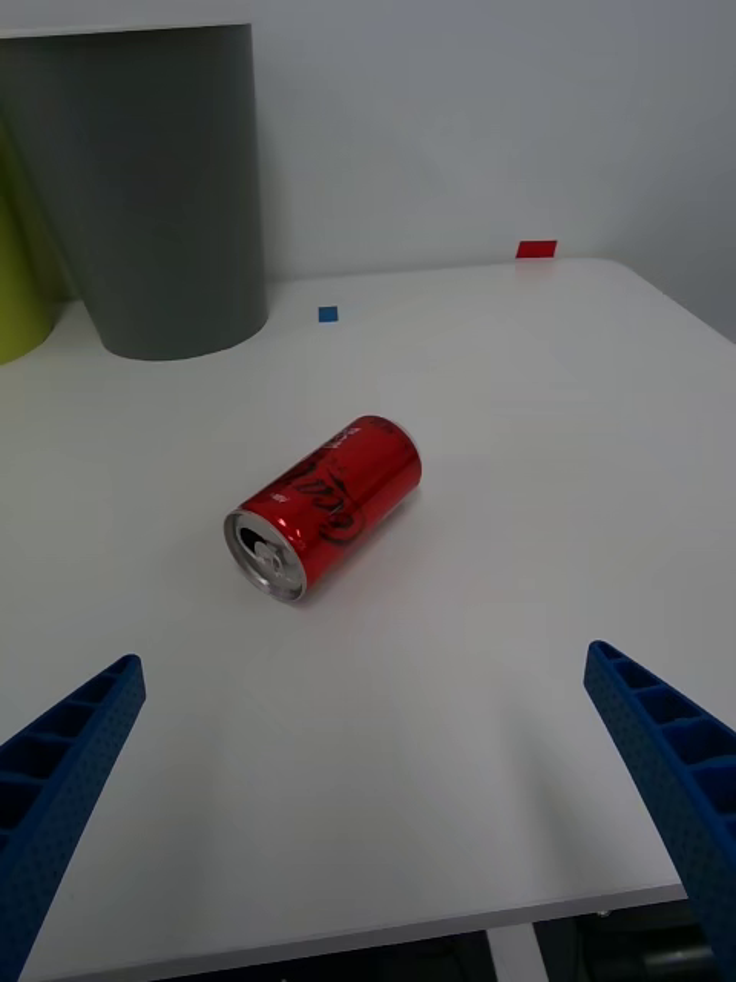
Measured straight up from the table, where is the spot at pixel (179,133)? 0.168 m
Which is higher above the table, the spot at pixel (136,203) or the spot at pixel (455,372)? the spot at pixel (136,203)
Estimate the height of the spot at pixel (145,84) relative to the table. 0.198 m
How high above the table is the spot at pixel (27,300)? 0.040 m
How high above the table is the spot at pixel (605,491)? 0.000 m
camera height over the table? 0.226 m
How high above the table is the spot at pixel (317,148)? 0.126 m
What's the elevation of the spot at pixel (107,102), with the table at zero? 0.190 m
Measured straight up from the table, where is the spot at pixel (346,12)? 0.230 m
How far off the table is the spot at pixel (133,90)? 0.195 m
